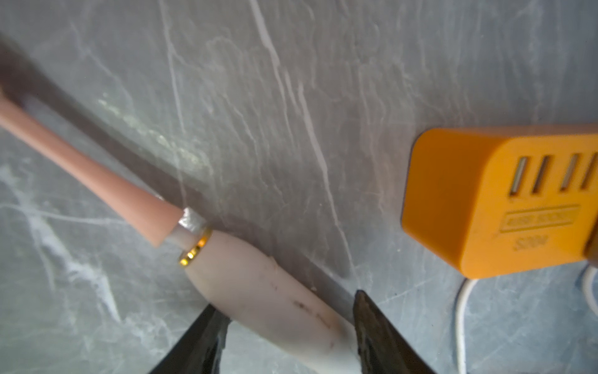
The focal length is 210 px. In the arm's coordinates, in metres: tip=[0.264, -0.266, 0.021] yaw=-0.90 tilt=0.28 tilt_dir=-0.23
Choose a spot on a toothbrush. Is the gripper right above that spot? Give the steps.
Toothbrush: at (252, 281)
Where the gripper would land: (292, 301)
Gap right in the image ≈ -0.017 m
Gap up in the image ≈ 0.026 m
Image right, in the arm's axes = (cos(yaw), sin(yaw)) = (cos(-0.90), sin(-0.90)) = (0.622, -0.783)
Image up, in the arm's axes = (-sin(yaw), cos(yaw)) = (0.783, 0.622)
Move = gap right * image right + gap up * image up = -0.017 * (0.622, -0.783) + 0.026 * (0.783, 0.622) = (0.010, 0.029) m
New position = tip + move = (0.264, -0.266) + (0.010, 0.029) = (0.274, -0.237) m
Distance to move = sqrt(0.010^2 + 0.029^2) = 0.031 m
Lined up (within 0.02 m)? 0.031 >= 0.02, so no
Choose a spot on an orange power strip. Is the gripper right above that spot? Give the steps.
Orange power strip: at (485, 207)
Where the gripper would land: (292, 301)
Gap right in the image ≈ 0.060 m
Gap up in the image ≈ 0.048 m
Image right, in the arm's axes = (cos(yaw), sin(yaw)) = (cos(-0.90), sin(-0.90)) = (0.622, -0.783)
Image up, in the arm's axes = (-sin(yaw), cos(yaw)) = (0.783, 0.622)
Move = gap right * image right + gap up * image up = 0.060 * (0.622, -0.783) + 0.048 * (0.783, 0.622) = (0.075, -0.017) m
New position = tip + move = (0.264, -0.266) + (0.075, -0.017) = (0.339, -0.283) m
Distance to move = sqrt(0.075^2 + (-0.017)^2) = 0.077 m
Lined up (within 0.02 m)? 0.077 >= 0.02, so no
